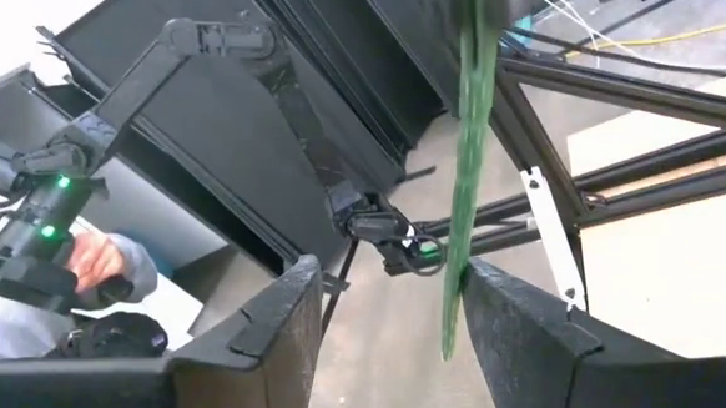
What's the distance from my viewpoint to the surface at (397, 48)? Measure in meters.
Looks like 2.64 metres.
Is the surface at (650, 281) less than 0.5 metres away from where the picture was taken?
Yes
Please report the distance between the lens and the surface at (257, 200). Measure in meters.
The camera is 2.11 metres from the surface at (257, 200).
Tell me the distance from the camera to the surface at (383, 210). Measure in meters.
It's 0.58 metres away.
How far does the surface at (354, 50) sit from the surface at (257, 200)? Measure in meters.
Just about 1.10 metres.
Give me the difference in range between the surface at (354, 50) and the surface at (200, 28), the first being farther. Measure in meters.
About 2.00 metres further away.
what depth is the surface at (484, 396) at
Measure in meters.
Approximately 1.24 metres.
